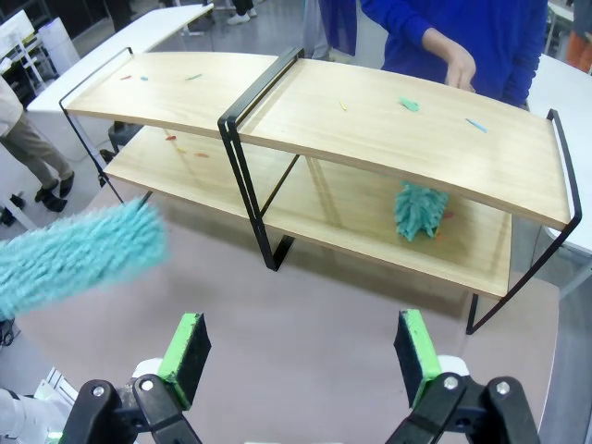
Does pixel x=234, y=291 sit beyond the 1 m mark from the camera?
no
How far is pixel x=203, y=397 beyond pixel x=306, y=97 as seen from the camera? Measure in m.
0.117 m
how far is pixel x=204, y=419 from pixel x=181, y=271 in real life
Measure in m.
0.311 m
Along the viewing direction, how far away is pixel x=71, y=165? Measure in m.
2.212 m
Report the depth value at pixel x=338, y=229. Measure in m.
0.507 m
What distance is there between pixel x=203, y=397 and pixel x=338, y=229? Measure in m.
0.378 m
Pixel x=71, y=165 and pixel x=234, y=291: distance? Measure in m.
2.385 m
